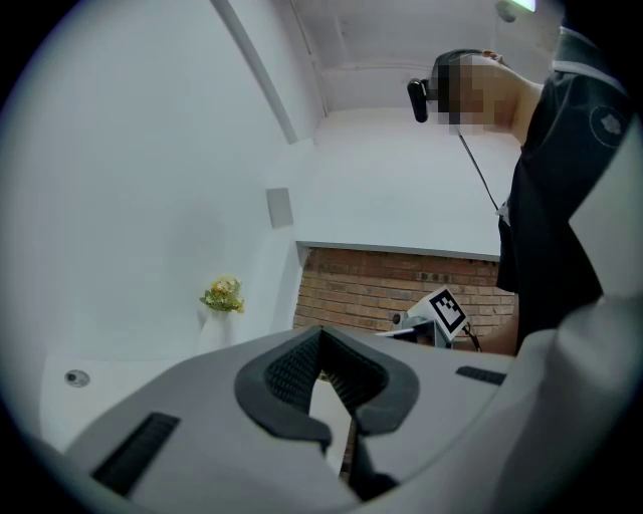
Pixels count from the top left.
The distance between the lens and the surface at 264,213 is 79.7 cm.
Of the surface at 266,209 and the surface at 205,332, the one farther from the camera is the surface at 266,209.
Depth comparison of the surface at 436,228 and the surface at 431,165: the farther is the surface at 431,165.
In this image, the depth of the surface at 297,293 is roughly 90.0 cm.
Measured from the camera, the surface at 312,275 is 92.0 cm away.
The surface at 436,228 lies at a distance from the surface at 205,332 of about 111.0 cm.
